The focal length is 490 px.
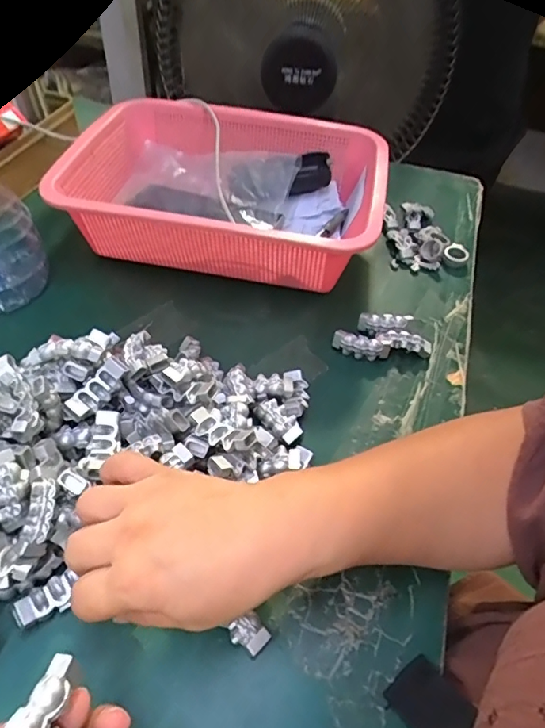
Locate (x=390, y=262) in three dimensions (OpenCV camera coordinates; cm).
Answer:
(12.4, -10.7, 51.6)

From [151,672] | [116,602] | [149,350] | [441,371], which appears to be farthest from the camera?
[441,371]

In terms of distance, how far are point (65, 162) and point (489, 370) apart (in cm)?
133.8

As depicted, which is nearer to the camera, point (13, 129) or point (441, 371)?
point (441, 371)

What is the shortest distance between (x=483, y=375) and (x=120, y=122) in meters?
1.250

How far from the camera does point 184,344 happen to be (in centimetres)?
41.2

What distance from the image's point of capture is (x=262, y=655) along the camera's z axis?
278 mm

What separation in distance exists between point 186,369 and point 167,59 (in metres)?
0.497

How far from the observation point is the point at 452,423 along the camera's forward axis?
0.320m

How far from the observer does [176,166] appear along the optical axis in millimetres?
532

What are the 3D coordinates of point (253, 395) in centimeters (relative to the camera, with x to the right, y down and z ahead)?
(-1.5, 2.4, 37.9)

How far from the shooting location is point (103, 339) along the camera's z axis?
36.2 cm

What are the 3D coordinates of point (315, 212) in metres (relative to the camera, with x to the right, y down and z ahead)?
(0.046, -0.160, 0.521)

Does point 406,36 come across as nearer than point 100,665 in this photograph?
No

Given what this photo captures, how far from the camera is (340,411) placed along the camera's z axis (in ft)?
1.274

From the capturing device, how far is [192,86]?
653 millimetres

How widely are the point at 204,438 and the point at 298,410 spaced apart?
7.6 centimetres

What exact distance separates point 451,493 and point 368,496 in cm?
5.4

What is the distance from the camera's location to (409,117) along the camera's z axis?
0.699m

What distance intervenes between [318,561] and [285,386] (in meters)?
0.159

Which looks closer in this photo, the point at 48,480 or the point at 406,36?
the point at 48,480

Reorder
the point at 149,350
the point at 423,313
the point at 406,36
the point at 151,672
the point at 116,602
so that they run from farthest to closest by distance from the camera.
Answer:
the point at 406,36, the point at 423,313, the point at 149,350, the point at 151,672, the point at 116,602

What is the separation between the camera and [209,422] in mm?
340
